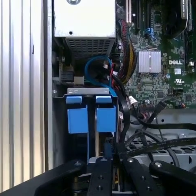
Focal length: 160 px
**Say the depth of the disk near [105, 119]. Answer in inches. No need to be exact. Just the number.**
7

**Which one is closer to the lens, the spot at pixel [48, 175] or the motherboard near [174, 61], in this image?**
spot at pixel [48, 175]

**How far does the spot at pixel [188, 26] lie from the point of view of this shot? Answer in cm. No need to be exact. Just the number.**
30

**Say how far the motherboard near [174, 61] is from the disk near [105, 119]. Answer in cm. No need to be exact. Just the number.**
22

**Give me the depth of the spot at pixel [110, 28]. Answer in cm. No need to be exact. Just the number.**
16

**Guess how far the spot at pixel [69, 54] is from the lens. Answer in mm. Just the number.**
201

